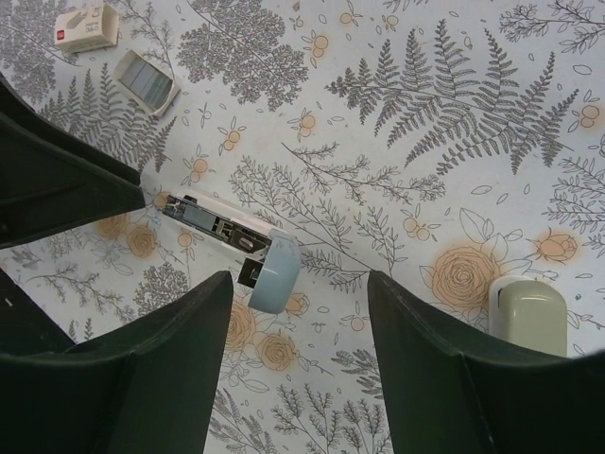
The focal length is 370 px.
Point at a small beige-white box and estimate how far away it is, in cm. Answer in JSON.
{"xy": [87, 28], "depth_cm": 31.7}
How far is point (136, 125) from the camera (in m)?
0.320
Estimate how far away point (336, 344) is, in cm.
26.0
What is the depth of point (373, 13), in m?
0.263
